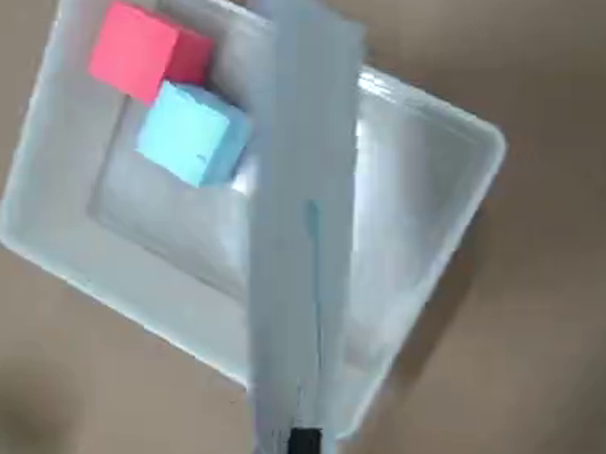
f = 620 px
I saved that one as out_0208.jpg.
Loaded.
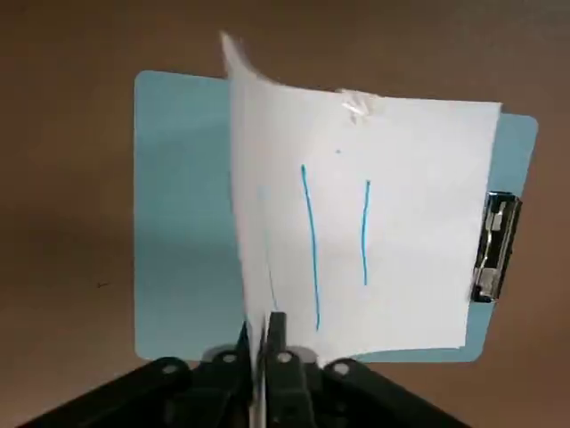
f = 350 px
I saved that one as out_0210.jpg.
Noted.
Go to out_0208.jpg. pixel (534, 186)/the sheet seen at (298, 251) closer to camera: the sheet seen at (298, 251)
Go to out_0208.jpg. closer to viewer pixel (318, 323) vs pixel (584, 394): pixel (318, 323)
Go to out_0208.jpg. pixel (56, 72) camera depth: 47.5 centimetres
